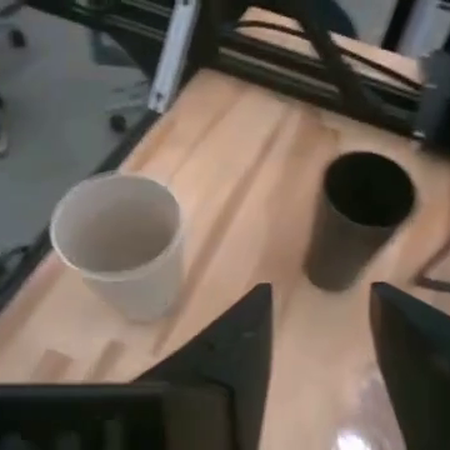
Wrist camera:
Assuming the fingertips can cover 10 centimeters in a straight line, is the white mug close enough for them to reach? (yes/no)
no
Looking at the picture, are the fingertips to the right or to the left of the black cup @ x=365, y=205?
left
